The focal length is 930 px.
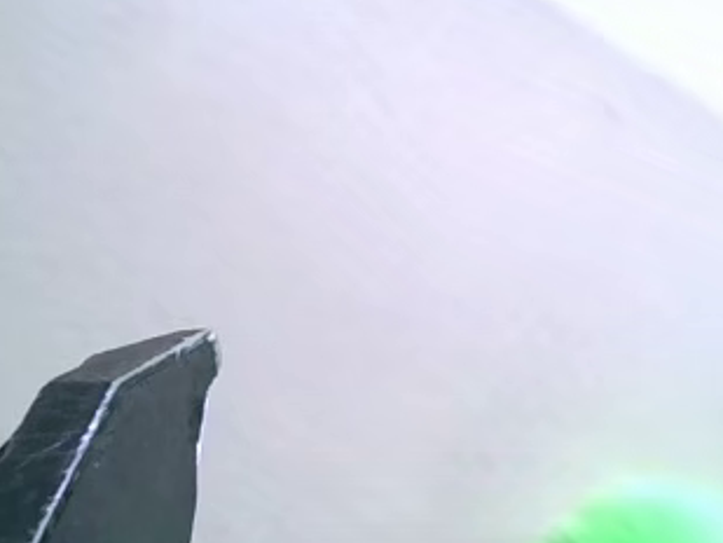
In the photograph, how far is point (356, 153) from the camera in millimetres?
200

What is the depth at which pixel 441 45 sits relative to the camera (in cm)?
21.0

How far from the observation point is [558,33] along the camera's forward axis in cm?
21.6

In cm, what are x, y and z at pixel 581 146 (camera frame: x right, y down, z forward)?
(5.1, -2.9, 20.8)

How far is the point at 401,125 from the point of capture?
20.3 cm

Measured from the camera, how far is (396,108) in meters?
0.204

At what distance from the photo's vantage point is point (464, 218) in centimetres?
19.9

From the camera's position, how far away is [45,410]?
7.7cm

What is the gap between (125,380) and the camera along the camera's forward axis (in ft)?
0.265

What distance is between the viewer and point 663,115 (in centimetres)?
21.3
